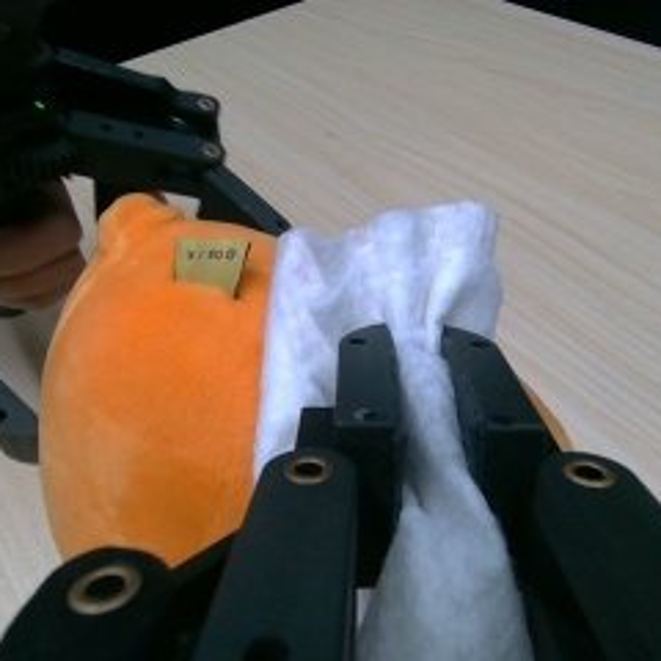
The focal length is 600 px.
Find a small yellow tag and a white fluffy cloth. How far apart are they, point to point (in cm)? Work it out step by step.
Small yellow tag: at (213, 263), depth ≈ 12.1 cm
White fluffy cloth: at (389, 271), depth ≈ 12.6 cm
Offset in the image plane ≈ 3.6 cm
Depth offset = 12.6 - 12.1 = 0.5 cm
Total distance = √(offset in the image plane² + depth offset²) = √(3.6² + 0.5²) = 3.6 cm
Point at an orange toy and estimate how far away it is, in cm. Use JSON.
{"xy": [141, 400], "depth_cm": 9.9}
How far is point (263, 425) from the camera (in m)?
0.096
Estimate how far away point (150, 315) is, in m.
0.110
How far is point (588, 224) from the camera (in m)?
0.311
